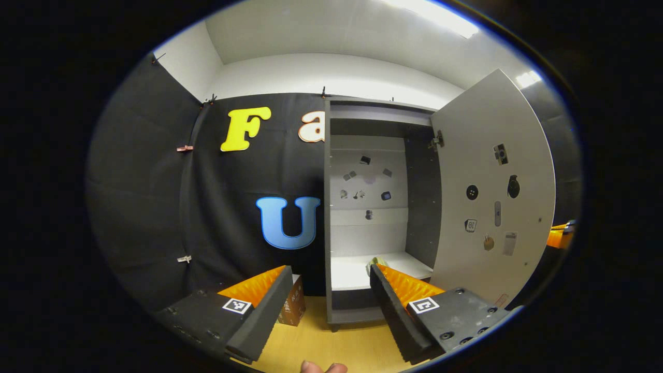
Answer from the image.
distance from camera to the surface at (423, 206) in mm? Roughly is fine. 585 millimeters
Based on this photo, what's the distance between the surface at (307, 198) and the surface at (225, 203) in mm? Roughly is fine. 454 millimeters
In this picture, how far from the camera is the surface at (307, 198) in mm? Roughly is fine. 842 millimeters
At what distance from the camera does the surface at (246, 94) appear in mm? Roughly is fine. 858 millimeters
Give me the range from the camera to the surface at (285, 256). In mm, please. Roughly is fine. 798 millimeters
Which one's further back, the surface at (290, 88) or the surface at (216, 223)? the surface at (290, 88)
